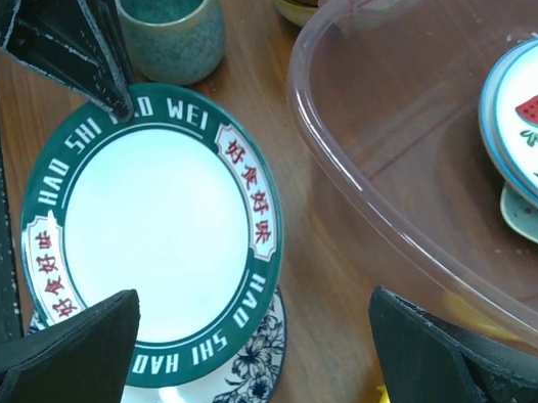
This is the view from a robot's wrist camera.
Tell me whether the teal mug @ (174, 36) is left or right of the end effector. Left.
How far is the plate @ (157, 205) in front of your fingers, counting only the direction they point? Approx. 12.2 centimeters.
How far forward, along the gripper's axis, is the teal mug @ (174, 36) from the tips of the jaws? Approx. 30.7 centimeters.
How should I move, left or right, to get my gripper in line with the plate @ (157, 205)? Left.
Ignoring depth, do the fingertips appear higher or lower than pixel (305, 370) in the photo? Higher.
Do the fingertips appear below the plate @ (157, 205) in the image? Yes.
